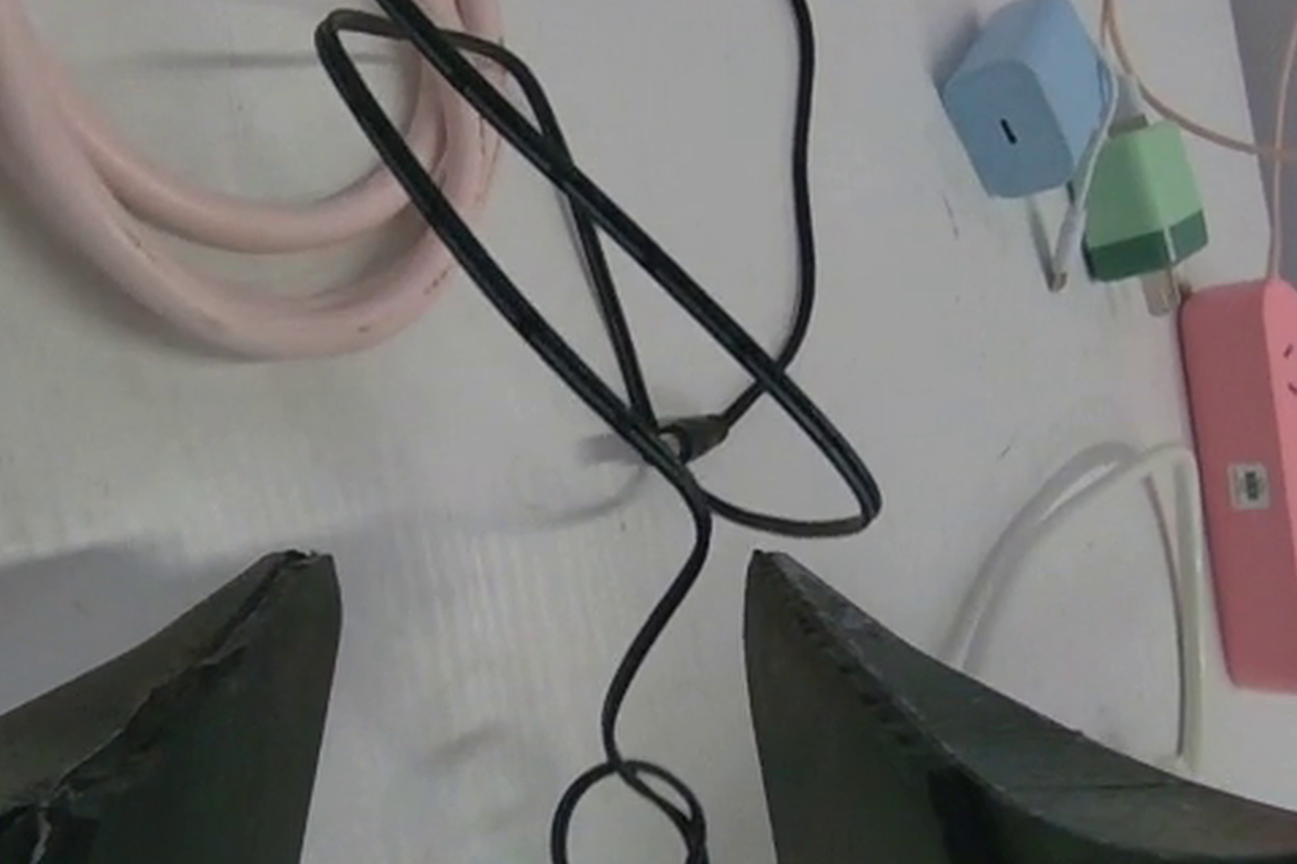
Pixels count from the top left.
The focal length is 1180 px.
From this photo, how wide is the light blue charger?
roughly 4.3 centimetres

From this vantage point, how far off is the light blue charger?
roughly 30.3 centimetres

